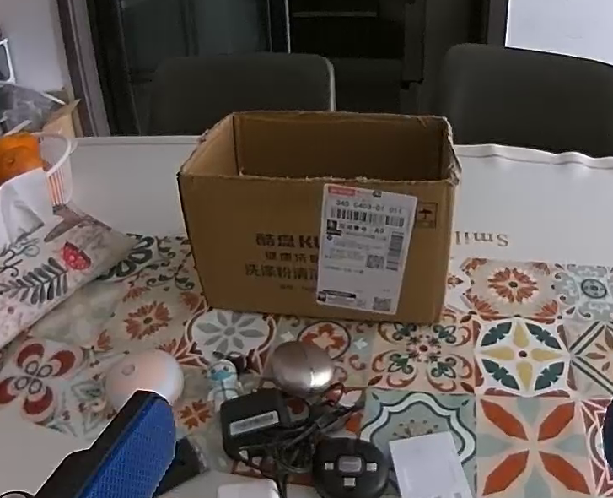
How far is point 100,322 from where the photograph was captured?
0.528m

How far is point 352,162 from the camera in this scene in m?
0.552

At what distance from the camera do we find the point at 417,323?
484 mm

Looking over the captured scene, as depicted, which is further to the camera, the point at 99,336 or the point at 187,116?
the point at 187,116

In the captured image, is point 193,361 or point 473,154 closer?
point 193,361

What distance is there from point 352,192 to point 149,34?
170.7cm

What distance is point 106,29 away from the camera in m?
1.795

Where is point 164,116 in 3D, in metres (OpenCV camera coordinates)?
(-0.278, -0.252, 0.956)

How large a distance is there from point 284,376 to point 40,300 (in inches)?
11.65

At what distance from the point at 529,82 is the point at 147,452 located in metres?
0.976

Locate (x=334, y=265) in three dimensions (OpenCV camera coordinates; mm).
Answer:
(24, 14, 455)

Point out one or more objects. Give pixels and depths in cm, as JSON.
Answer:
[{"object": "open cardboard box", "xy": [319, 222], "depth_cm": 43.1}]

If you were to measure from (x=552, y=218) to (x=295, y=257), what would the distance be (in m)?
0.360

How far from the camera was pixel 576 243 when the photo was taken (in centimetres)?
56.8

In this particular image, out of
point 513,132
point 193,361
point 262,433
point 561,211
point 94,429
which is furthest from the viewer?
point 513,132

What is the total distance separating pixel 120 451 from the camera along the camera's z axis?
9.2cm

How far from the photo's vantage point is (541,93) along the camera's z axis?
0.884 meters

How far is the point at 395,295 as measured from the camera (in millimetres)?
463
